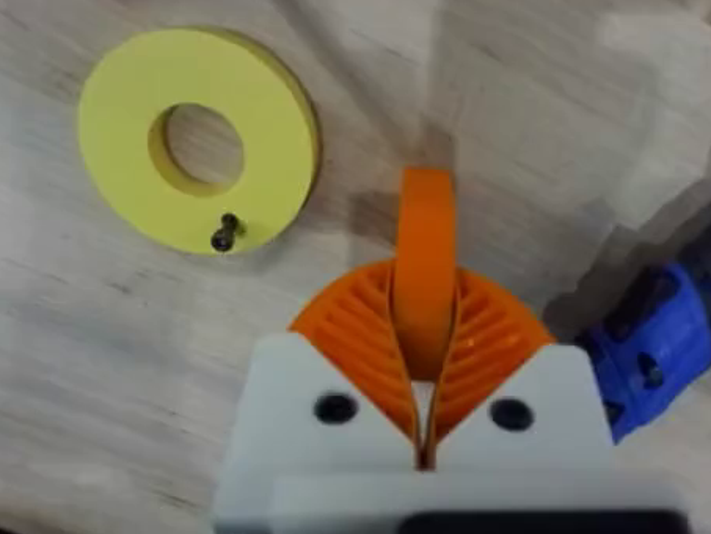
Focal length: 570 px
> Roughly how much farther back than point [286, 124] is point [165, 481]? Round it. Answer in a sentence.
Point [165, 481] sits 5 in further back.
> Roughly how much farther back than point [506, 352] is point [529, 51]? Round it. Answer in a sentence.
Point [529, 51] sits 2 in further back.
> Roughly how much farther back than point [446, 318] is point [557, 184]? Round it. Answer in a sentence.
Point [557, 184] sits 2 in further back.
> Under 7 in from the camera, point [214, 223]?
nope
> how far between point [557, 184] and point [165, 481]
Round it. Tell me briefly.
Just about 11 in.
